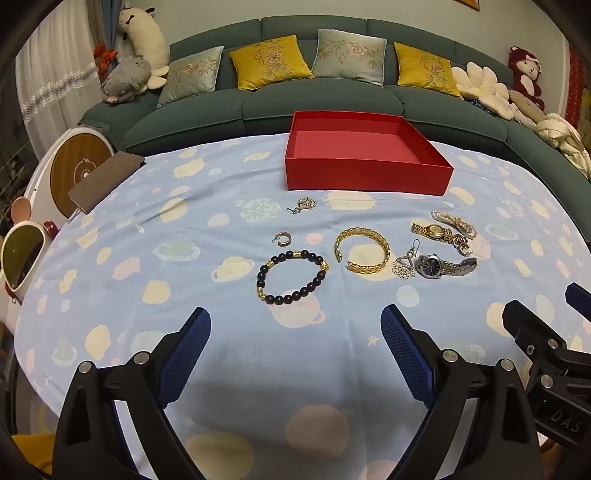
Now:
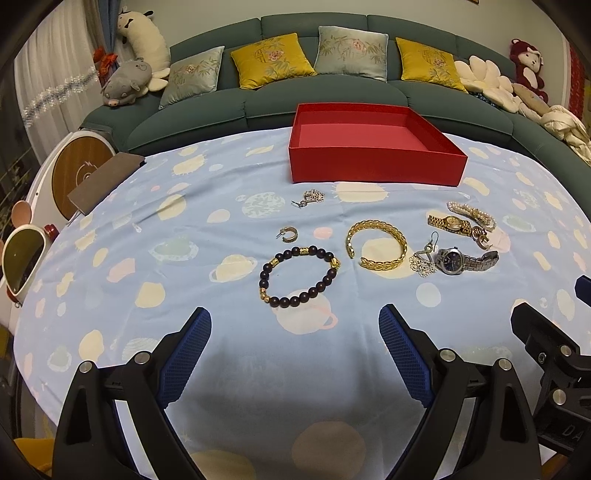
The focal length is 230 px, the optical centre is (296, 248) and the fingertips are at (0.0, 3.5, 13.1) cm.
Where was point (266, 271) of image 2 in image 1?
[263, 272]
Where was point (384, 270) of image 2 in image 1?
[368, 273]
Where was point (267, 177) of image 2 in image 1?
[264, 183]
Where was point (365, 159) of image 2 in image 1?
[356, 169]
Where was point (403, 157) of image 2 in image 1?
[392, 168]
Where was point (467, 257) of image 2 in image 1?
[446, 263]
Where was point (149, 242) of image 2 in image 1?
[152, 243]
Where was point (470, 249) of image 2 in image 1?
[450, 255]
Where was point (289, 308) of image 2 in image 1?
[283, 305]
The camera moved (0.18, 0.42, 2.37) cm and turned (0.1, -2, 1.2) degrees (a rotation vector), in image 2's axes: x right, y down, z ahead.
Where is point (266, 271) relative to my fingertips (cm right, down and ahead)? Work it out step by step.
In image 1: (263, 272)
Lens distortion: small
Corrected for the turn = (263, 272) rotated by (-0.1, 2, -1.2) degrees = (272, 273)
Parallax in x = 272 − 266 = 6 px, too small to triangulate
Estimated depth ≈ 19.5 cm
Right of the camera = (x − centre x) × depth / focal length = (266 − 296) × 19.5 / 230 = -2.5 cm
Down from the camera = (y − centre y) × depth / focal length = (271 − 248) × 19.5 / 230 = 1.9 cm
From the fingertips = (right, down, depth) − fingertips = (-2.5, 1.9, 19.5) − (0.0, 3.5, 13.1) = (-2.5, -1.6, 6.4) cm
Is that point where the fingertips would close? no
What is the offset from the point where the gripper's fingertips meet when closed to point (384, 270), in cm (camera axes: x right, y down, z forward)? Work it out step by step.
In image 1: (368, 273)
Lens distortion: small
Corrected for the turn = (368, 273) rotated by (-0.1, 2, -1.2) degrees = (377, 272)
Parallax in x = 377 − 384 = -7 px, too small to triangulate
Estimated depth ≈ 18.7 cm
Right of the camera ≈ 7.5 cm
Down from the camera ≈ 1.9 cm
From the fingertips = (right, down, depth) − fingertips = (7.5, 1.9, 18.7) − (0.0, 3.5, 13.1) = (7.5, -1.6, 5.6) cm
Is that point where the fingertips would close? no
